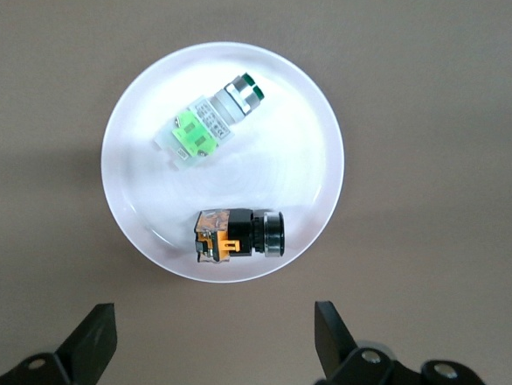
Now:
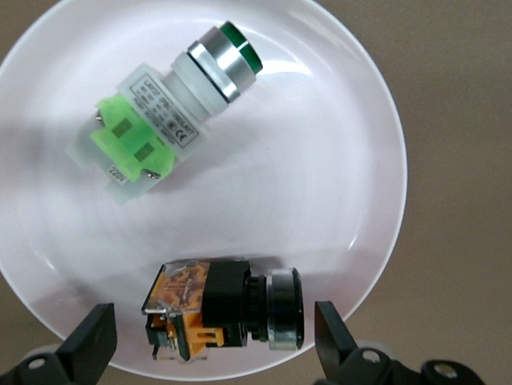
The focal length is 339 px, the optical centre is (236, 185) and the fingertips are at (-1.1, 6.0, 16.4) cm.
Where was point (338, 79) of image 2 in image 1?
[306, 105]
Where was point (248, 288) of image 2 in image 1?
[253, 221]
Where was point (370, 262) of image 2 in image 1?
[323, 215]
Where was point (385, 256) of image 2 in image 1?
[330, 210]
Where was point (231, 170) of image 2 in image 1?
[244, 155]
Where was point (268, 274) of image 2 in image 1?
[264, 214]
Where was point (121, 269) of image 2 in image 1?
[174, 214]
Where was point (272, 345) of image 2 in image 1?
[266, 254]
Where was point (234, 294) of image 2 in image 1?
[245, 223]
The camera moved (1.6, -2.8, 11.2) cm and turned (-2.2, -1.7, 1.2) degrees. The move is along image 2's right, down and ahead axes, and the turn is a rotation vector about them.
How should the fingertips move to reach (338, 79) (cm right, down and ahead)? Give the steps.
In image 1: (306, 105)
Lens distortion: small
Corrected for the turn = (306, 105) rotated by (2.2, 1.7, -1.2) degrees = (315, 89)
Disparity in x = 315 - 338 = -23 px
Pixels from centre = 315 - 236 = 79 px
Depth = (focal length · move right - pixels from centre · move ahead) / disparity = (339 · 1.6 - 79 · 11.2) / (-23) = (542.4 - 884.8) / (-23) = -342.4 / (-23) = 14.9 cm
Right of the camera = (x - centre x) · depth / focal length = (338 - 236) · 14.9 / 339 = 4.5 cm
Down from the camera = (y - centre y) · depth / focal length = (79 - 185) · 14.9 / 339 = -4.7 cm
From the fingertips = (right, down, depth) - fingertips = (4.5, -4.7, 14.9) - (-1.1, 6.0, 16.4) = (5.6, -10.7, -1.5) cm
Between the fingers? no
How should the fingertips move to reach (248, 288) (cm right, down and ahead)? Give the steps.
In image 1: (253, 221)
Lens distortion: small
Corrected for the turn = (253, 221) rotated by (2.2, 1.7, -1.2) degrees = (264, 207)
Disparity in y = 207 - 288 = -81 px
Pixels from centre = 207 - 185 = 22 px
Depth = (focal length · move down - pixels from centre · move ahead) / disparity = (339 · (-2.8) - 22 · 11.2) / (-81) = (-949.2 - 246.4) / (-81) = -1195.6 / (-81) = 14.8 cm
Right of the camera = (x - centre x) · depth / focal length = (248 - 236) · 14.8 / 339 = 0.5 cm
Down from the camera = (y - centre y) · depth / focal length = (288 - 185) · 14.8 / 339 = 4.5 cm
From the fingertips = (right, down, depth) - fingertips = (0.5, 4.5, 14.8) - (-1.1, 6.0, 16.4) = (1.6, -1.5, -1.6) cm
Between the fingers? maybe
